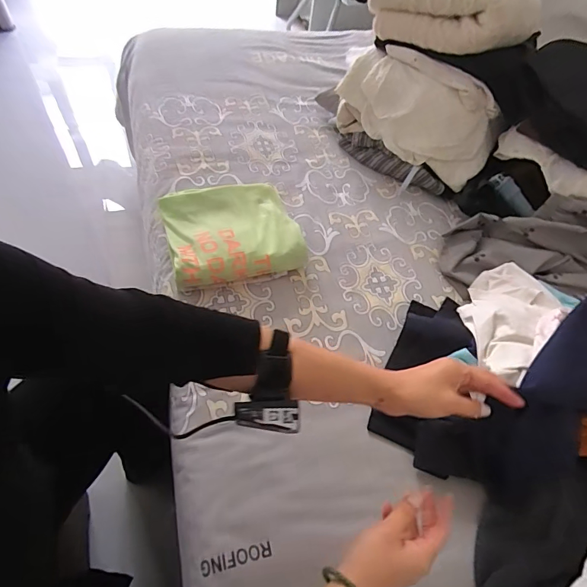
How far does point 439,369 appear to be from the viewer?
45.0 centimetres

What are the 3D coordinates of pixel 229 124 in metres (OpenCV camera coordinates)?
(-0.145, -0.385, 0.921)

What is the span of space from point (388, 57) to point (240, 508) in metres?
0.86

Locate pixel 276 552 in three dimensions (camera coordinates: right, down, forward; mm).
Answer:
(-20, 307, 480)

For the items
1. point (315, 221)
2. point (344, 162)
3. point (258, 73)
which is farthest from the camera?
point (258, 73)

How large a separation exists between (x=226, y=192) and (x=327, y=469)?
0.50 meters

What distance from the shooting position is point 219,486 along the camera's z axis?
1.701 feet

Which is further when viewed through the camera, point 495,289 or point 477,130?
point 477,130

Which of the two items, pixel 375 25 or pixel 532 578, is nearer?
pixel 532 578

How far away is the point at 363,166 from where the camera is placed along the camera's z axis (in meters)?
0.92

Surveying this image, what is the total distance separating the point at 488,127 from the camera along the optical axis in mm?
830

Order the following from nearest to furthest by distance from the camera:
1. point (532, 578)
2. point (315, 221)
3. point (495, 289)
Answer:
point (532, 578), point (495, 289), point (315, 221)

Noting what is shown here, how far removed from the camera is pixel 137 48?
42.65 inches

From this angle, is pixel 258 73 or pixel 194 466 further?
pixel 258 73

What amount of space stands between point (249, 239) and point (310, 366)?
298 mm

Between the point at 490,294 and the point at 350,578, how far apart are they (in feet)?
1.68

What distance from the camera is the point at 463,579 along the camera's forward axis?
19.82 inches

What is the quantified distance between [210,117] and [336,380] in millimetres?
740

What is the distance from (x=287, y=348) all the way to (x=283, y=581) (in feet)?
0.89

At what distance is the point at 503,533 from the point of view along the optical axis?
504 millimetres

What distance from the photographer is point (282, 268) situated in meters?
0.68

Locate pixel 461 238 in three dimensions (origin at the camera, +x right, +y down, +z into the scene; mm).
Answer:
(324, -107, 780)

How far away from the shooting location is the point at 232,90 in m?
1.01
